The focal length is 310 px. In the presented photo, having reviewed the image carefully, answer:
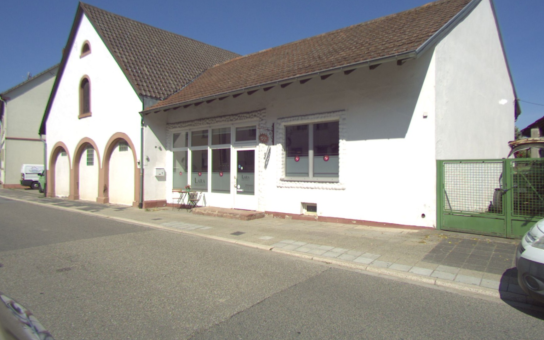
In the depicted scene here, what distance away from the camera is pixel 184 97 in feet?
39.8

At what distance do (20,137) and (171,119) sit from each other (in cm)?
2534

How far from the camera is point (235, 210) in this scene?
11.0 m

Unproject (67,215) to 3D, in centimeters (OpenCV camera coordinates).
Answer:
(-751, 161, 1171)

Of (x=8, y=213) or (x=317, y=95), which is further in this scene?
(x=8, y=213)

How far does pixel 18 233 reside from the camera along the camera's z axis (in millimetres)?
7876

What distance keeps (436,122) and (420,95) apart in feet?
2.41

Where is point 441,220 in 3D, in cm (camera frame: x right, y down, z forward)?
(389, 112, 716)

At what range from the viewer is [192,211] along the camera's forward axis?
37.1 ft

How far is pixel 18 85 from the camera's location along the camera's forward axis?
29.4 metres

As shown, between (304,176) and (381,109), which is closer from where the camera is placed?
(381,109)

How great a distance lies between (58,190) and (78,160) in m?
3.28

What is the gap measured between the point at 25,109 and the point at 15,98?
1128mm

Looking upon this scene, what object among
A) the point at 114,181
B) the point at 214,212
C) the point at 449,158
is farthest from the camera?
the point at 114,181

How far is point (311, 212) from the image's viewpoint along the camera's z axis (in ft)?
31.1

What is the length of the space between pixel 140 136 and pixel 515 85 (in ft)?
49.2

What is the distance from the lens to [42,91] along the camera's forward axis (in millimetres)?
30889

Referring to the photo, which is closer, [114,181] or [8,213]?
[8,213]

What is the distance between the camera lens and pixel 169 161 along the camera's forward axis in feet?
44.1

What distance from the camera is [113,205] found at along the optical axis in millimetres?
14723

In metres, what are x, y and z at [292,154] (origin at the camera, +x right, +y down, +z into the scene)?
(0.65, -0.46, 9.82)

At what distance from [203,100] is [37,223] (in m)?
6.21

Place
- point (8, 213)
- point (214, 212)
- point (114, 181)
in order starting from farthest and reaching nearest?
1. point (114, 181)
2. point (8, 213)
3. point (214, 212)
